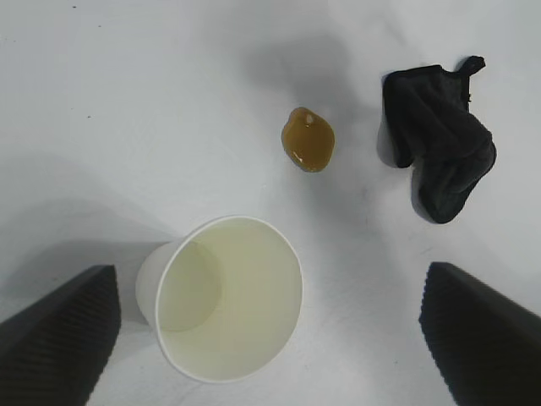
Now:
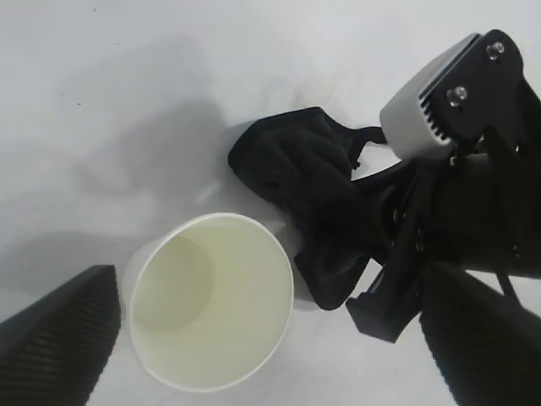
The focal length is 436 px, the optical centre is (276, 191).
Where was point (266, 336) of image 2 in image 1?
[280, 330]
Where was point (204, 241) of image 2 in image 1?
[212, 244]
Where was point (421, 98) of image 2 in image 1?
moved
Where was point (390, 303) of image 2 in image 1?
moved
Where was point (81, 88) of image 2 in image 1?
[91, 102]
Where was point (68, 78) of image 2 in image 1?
[78, 92]
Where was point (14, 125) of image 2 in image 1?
[30, 139]
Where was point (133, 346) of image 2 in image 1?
[160, 342]
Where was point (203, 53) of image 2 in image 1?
[204, 65]
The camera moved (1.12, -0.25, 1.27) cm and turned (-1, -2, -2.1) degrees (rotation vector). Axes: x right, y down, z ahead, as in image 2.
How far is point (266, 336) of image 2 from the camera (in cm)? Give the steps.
Same point in image 1: (280, 330)
Lens distortion: small
Without the rotation = (280, 330) rotated by (1, 2, 2.1) degrees = (290, 322)
Parallax in x = 290 - 266 = 24 px
Pixels from centre = 290 - 276 = 14 px
Depth = (focal length × move right - pixels from centre × move ahead) / parallax = (436 × 1.12 - 14 × 1.27) / 24 = (488.32 - 17.78) / 24 = 470.54 / 24 = 19.6 cm
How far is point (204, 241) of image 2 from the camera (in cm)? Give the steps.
Same point in image 1: (212, 244)
Lens distortion: small
Without the rotation = (212, 244) rotated by (1, 2, 2.1) degrees = (226, 234)
Parallax in x = 226 - 204 = 22 px
Pixels from centre = 226 - 276 = -50 px
Depth = (focal length × move right - pixels from centre × move ahead) / parallax = (436 × 1.12 - (-50) × 1.27) / 22 = (488.32 - (-63.5)) / 22 = 551.82 / 22 = 25.1 cm
